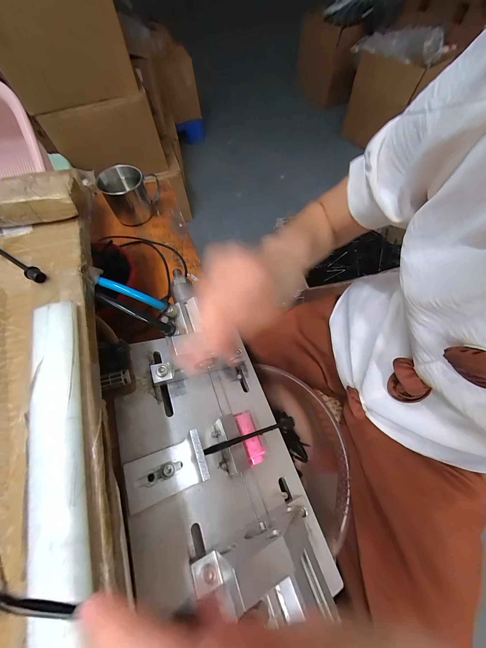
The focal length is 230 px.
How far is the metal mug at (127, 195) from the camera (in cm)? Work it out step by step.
Endpoints: (97, 187), (159, 187)
Real span ≈ 11.0 cm
Span in pixels = 159 - 97 = 62 px
Distance = focal length · real span / span in pixels = 230 · 11.0 / 62 = 40.8 cm
